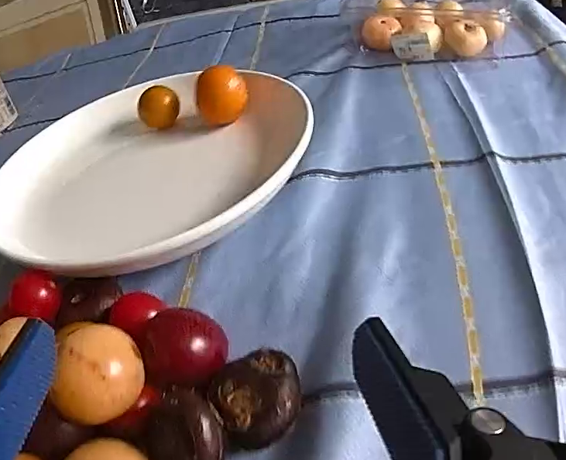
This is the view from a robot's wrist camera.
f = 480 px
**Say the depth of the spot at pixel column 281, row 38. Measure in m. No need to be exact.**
About 0.53 m

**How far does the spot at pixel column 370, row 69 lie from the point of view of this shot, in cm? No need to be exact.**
About 44 cm

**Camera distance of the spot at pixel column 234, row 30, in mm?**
About 574 mm

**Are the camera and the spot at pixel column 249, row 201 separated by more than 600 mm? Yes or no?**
No

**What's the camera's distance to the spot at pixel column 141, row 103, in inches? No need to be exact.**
About 15 in

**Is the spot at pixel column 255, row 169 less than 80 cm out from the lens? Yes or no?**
Yes

